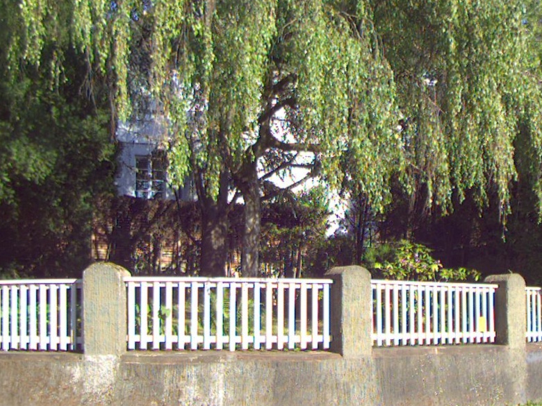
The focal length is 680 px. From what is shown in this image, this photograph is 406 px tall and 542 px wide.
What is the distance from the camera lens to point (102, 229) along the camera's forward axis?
19.9 m

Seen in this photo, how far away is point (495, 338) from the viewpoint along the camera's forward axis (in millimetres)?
9577

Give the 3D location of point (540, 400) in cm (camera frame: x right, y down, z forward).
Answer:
(383, 268, 941)

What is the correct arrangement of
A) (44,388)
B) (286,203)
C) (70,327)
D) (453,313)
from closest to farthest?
(44,388) → (70,327) → (453,313) → (286,203)

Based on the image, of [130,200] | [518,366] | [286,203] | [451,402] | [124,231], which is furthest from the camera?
[286,203]

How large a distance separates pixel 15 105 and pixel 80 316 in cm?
397

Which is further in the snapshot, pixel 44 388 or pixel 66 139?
pixel 66 139

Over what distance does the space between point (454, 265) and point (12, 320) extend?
8.10 metres

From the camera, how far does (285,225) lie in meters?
18.7

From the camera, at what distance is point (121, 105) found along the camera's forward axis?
20.9 feet

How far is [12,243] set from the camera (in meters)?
16.1

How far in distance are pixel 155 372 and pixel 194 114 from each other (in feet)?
8.99

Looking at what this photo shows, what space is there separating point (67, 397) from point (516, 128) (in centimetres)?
660

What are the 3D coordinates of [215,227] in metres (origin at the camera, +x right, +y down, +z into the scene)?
(-1.29, 0.58, 16.10)

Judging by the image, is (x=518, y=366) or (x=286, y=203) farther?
(x=286, y=203)

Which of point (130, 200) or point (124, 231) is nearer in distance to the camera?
point (124, 231)

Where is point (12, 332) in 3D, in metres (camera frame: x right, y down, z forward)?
(-3.14, 1.50, 8.20)

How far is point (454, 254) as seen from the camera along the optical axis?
44.4ft

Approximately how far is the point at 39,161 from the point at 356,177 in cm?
502

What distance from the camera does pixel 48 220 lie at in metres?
12.3

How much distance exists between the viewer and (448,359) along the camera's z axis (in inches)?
349

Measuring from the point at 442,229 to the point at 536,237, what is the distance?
137 inches

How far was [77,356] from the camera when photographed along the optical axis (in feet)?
24.9
